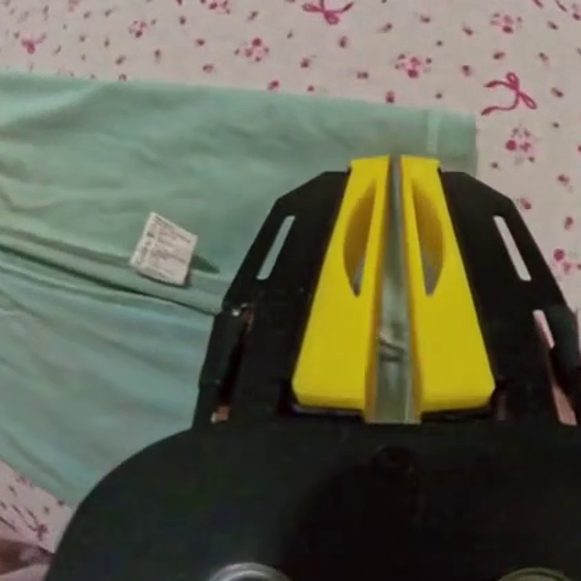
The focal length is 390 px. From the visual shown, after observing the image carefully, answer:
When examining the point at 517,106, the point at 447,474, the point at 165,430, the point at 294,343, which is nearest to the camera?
the point at 447,474

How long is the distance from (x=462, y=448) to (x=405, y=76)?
0.598 feet

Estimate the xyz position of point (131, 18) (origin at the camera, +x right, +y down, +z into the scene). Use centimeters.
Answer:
(-11.7, -16.6, 20.9)

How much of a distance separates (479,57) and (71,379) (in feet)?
0.948

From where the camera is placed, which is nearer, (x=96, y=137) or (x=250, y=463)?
(x=250, y=463)

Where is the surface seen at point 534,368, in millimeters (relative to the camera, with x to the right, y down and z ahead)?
(42, 16, 61)

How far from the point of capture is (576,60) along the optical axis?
149mm

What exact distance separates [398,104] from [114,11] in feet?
0.687

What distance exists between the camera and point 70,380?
8.38 inches

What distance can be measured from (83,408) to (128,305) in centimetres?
7.1

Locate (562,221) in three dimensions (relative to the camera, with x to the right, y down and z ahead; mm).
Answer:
(132, -27, 158)

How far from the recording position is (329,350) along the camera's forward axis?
7.3 centimetres

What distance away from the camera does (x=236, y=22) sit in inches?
7.56

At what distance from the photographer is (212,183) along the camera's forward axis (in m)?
0.189

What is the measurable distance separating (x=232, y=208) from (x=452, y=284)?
0.132 meters

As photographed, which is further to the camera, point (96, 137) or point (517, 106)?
point (96, 137)

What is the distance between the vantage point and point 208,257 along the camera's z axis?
19.0 centimetres

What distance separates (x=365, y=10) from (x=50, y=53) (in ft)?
0.743

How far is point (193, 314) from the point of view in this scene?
0.630ft

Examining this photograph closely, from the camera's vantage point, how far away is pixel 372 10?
174 mm

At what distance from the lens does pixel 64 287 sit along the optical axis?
208mm

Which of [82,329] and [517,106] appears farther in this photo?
[82,329]

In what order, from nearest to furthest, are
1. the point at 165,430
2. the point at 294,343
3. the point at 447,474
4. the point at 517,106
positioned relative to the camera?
the point at 447,474 < the point at 294,343 < the point at 517,106 < the point at 165,430
